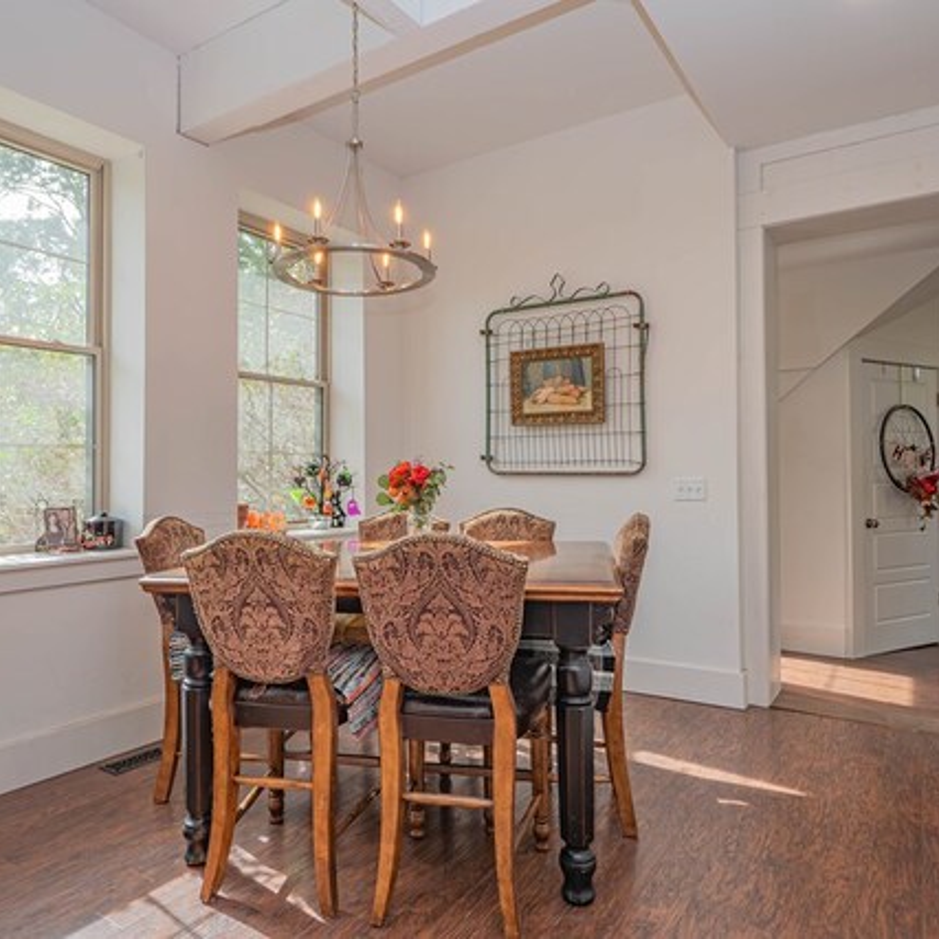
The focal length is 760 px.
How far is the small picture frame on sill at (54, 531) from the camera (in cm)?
317.4
